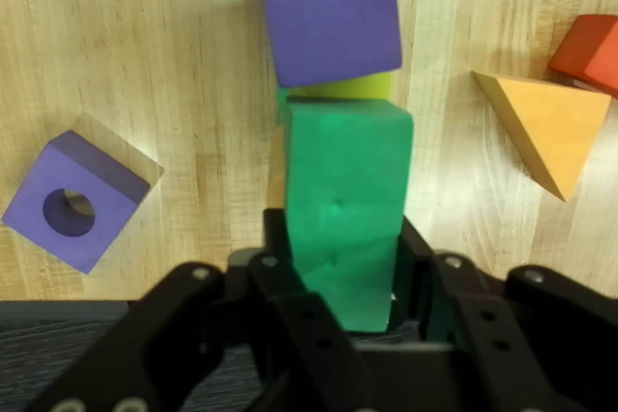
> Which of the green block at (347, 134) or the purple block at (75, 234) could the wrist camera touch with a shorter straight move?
the green block
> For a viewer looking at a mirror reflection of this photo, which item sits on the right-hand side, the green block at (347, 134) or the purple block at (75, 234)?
the purple block
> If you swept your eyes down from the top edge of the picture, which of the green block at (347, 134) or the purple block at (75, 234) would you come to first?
the green block
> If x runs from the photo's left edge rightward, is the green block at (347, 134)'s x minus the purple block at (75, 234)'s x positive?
yes
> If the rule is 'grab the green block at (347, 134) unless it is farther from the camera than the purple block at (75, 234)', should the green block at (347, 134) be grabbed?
yes
